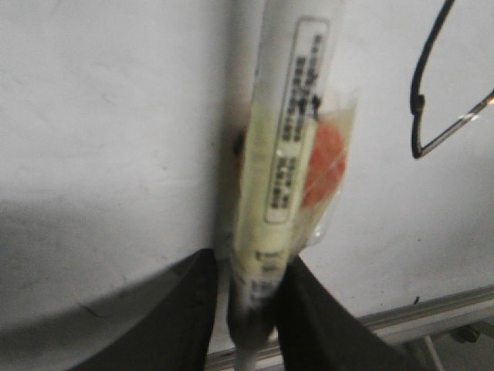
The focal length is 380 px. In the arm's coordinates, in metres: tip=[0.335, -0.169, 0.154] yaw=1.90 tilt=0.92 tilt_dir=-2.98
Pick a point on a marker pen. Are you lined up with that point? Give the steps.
Marker pen: at (286, 169)
Going straight down, the gripper lands at: (246, 278)
Gap right in the image ≈ -0.003 m
Gap up in the image ≈ 0.013 m
Image right, in the arm's axes = (cos(yaw), sin(yaw)) = (cos(1.90), sin(1.90)) = (-0.323, 0.946)
Image up, in the arm's axes = (-sin(yaw), cos(yaw)) = (-0.946, -0.323)
Move = gap right * image right + gap up * image up = -0.003 * (-0.323, 0.946) + 0.013 * (-0.946, -0.323) = (-0.011, -0.007) m
New position = tip + move = (0.335, -0.169) + (-0.011, -0.007) = (0.324, -0.176) m
Distance to move = sqrt((-0.011)^2 + (-0.007)^2) = 0.013 m
Lined up (within 0.02 m)? 0.013 < 0.02, so yes
